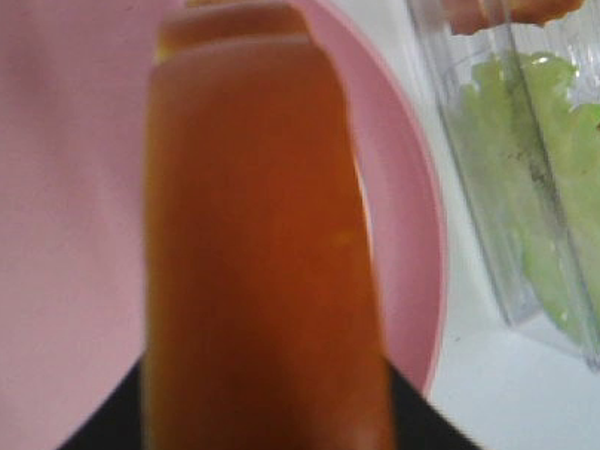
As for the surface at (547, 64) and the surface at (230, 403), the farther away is the surface at (547, 64).
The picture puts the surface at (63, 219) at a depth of 0.22 metres.
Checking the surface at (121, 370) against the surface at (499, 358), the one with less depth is the surface at (121, 370).
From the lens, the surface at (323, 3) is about 0.24 metres away.
